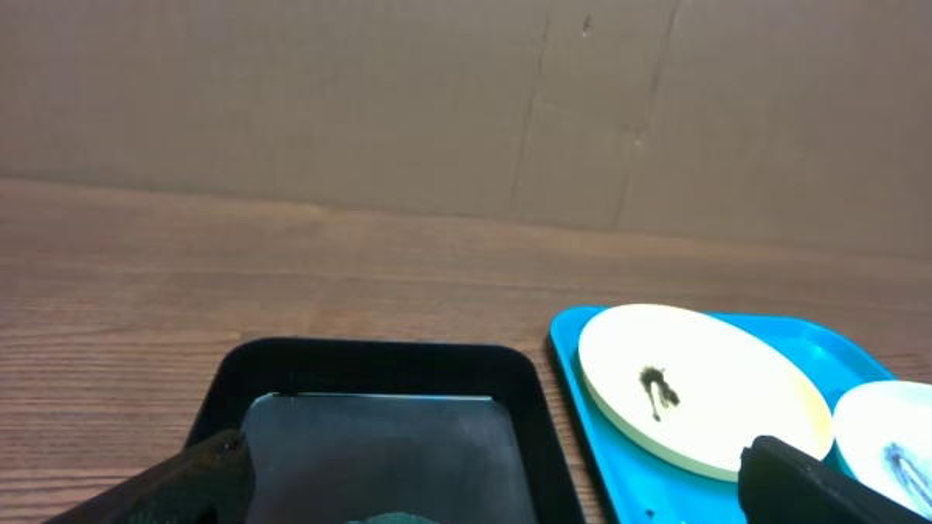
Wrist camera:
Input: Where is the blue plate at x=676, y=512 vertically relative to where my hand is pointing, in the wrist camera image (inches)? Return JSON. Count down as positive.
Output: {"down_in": 7.0}
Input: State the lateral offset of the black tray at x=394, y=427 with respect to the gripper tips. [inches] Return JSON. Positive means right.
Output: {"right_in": -2.5}
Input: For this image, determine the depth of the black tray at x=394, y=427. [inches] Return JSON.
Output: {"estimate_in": 12.2}
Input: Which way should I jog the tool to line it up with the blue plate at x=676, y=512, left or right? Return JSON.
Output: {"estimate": "right"}
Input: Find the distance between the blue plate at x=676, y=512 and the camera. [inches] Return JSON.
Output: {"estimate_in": 11.5}
